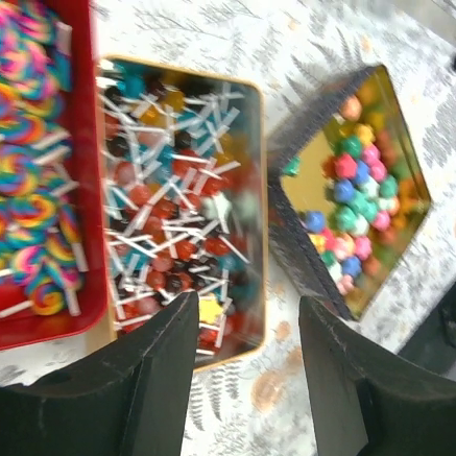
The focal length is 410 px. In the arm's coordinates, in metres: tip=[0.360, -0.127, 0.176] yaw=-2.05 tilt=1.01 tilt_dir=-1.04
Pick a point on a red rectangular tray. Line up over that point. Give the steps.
Red rectangular tray: at (21, 334)
Going straight down, the gripper lands at: (107, 268)
Offset right in the picture ~ -0.054 m
Offset up in the picture ~ -0.028 m
Picture right, in the arm's axes = (cos(yaw), sin(yaw)) = (cos(-2.05), sin(-2.05)) = (-0.461, -0.887)
Picture up, in the arm's axes = (-sin(yaw), cos(yaw)) = (0.887, -0.461)
Move = offset right * picture right + offset up * picture up = -0.054 * (-0.461, -0.887) + (-0.028) * (0.887, -0.461) = (0.000, 0.061) m
Goal = tip + move = (0.360, -0.127) + (0.000, 0.061) = (0.360, -0.066) m
Length of the move = sqrt(0.000**2 + 0.061**2) = 0.061 m
Lined up to begin with (within 0.02 m)? 0.061 >= 0.02, so no
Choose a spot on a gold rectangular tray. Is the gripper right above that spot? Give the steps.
Gold rectangular tray: at (262, 209)
Going straight down, the gripper lands at: (107, 268)
Offset right in the picture ~ 0.100 m
Offset up in the picture ~ 0.039 m
Picture right, in the arm's axes = (cos(yaw), sin(yaw)) = (cos(-2.05), sin(-2.05)) = (-0.461, -0.887)
Picture up, in the arm's axes = (-sin(yaw), cos(yaw)) = (0.887, -0.461)
Move = offset right * picture right + offset up * picture up = 0.100 * (-0.461, -0.887) + 0.039 * (0.887, -0.461) = (-0.012, -0.107) m
Goal = tip + move = (0.360, -0.127) + (-0.012, -0.107) = (0.348, -0.234) m
Length of the move = sqrt((-0.012)**2 + (-0.107)**2) = 0.108 m
Lined up (within 0.02 m)? 0.108 >= 0.02, so no
